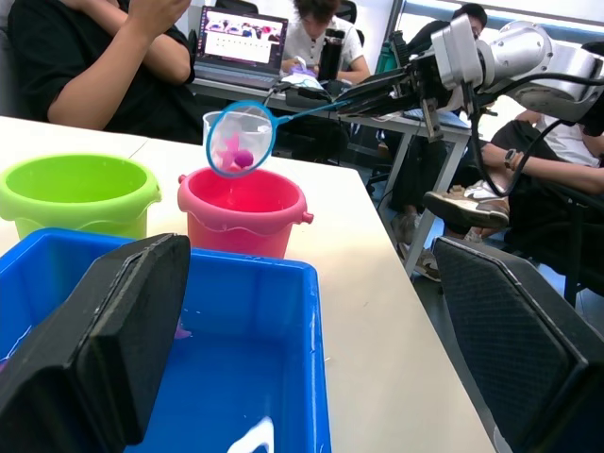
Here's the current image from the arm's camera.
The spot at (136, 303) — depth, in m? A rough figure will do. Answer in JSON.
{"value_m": 0.06}
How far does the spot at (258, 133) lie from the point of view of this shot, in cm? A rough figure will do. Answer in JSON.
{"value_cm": 35}
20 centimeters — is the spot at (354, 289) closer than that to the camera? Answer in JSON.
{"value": false}
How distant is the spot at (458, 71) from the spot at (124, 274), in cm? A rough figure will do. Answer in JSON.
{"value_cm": 35}
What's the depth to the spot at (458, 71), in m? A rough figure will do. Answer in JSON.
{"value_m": 0.33}
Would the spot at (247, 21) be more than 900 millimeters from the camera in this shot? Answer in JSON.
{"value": true}
